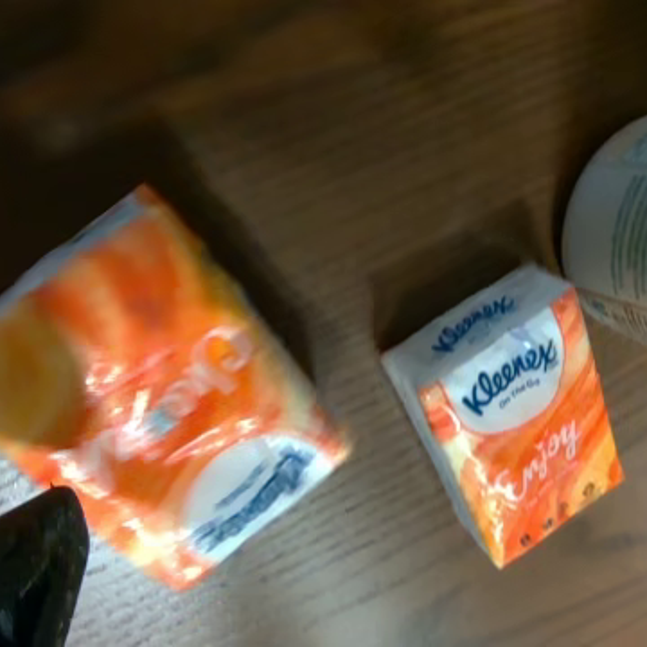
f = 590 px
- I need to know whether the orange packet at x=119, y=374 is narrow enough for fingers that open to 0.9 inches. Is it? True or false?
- false
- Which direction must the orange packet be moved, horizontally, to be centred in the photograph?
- right
